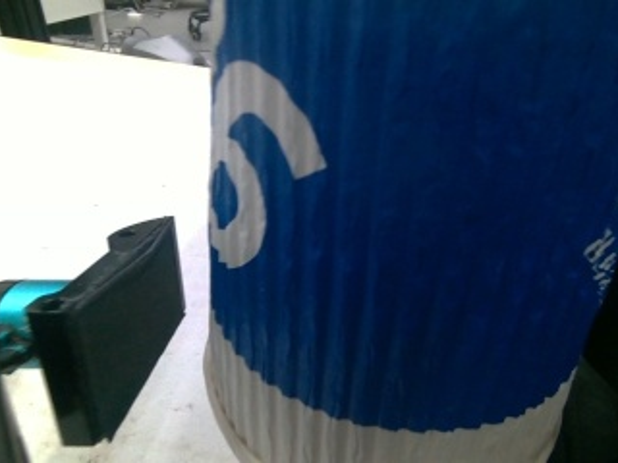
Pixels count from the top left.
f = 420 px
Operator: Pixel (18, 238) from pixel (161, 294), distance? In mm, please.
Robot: 191 mm.
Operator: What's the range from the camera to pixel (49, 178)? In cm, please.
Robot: 27.4 cm.
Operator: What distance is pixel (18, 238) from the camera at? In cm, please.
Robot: 22.6 cm.
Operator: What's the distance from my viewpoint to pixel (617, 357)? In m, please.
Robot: 0.074 m.
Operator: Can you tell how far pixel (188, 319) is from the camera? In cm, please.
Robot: 19.3 cm.
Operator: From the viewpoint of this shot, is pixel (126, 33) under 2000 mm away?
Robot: No.
